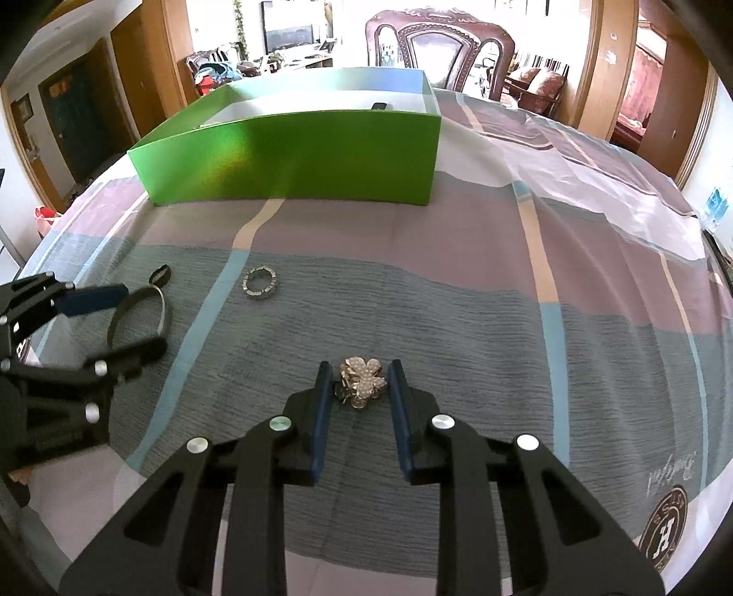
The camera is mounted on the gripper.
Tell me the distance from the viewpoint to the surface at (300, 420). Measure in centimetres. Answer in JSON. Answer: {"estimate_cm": 7.9}
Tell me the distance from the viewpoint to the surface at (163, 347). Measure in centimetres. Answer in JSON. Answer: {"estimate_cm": 13.5}
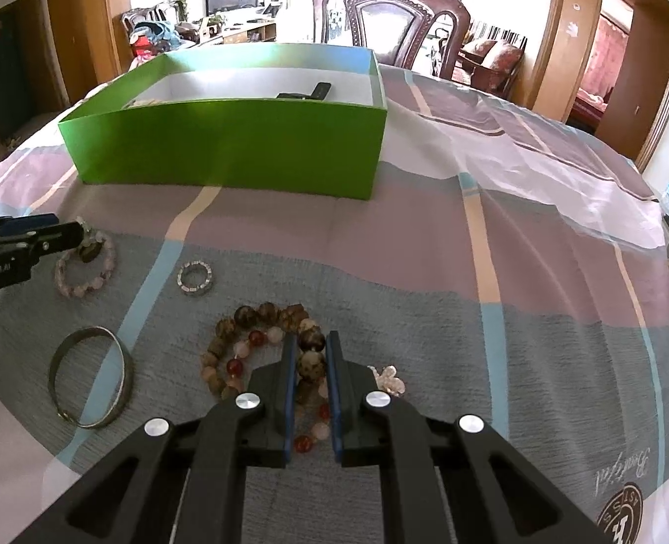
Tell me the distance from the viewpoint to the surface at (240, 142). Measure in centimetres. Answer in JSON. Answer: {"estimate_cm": 18.5}
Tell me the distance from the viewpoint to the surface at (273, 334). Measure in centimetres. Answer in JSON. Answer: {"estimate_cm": 14.6}
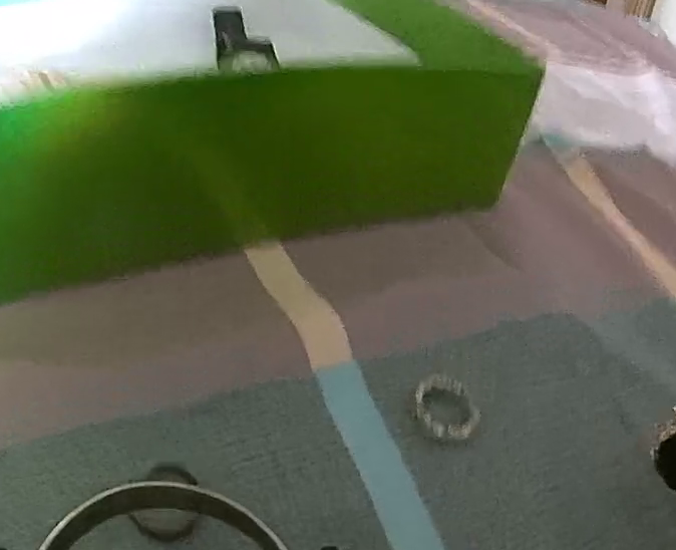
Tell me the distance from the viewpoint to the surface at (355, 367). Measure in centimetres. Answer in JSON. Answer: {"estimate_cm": 19.5}
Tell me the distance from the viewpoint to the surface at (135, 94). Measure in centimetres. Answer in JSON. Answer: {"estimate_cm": 16.0}
